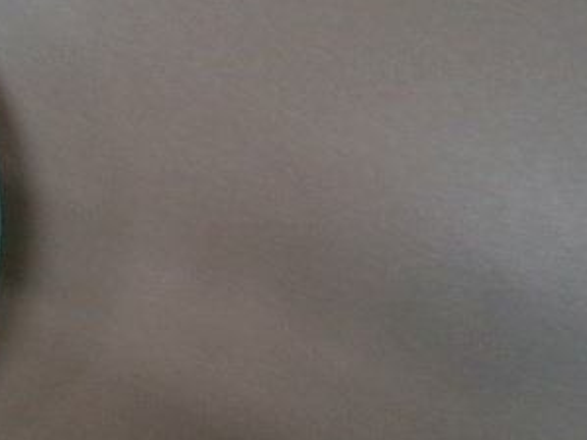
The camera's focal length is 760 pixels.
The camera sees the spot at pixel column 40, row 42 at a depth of 26.2 cm.
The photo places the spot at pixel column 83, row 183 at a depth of 27.2 cm.
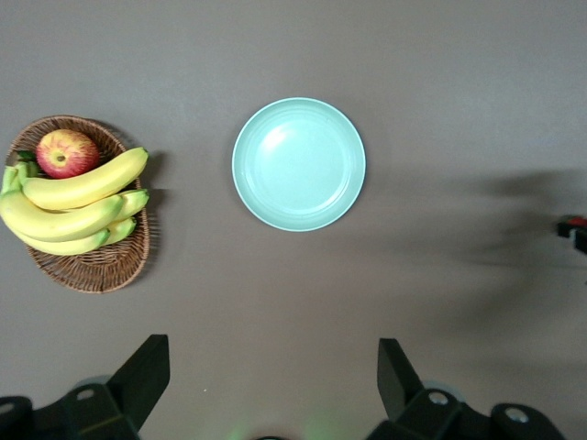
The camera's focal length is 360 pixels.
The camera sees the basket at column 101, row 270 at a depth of 58.9 cm.
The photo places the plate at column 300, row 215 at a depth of 56.1 cm.
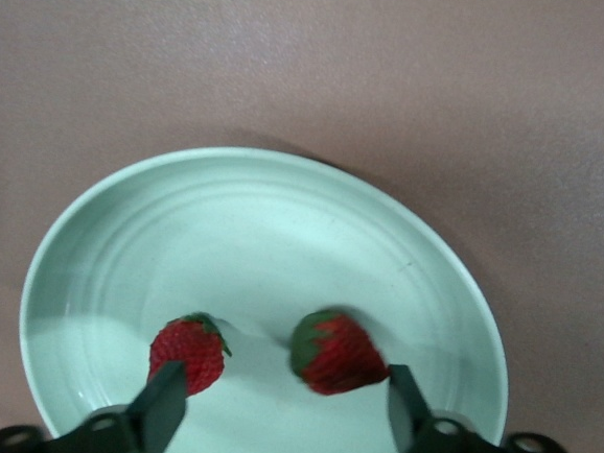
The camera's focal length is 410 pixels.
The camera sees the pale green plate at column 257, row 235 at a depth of 16.4 cm.
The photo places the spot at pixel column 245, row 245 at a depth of 16.6 cm.
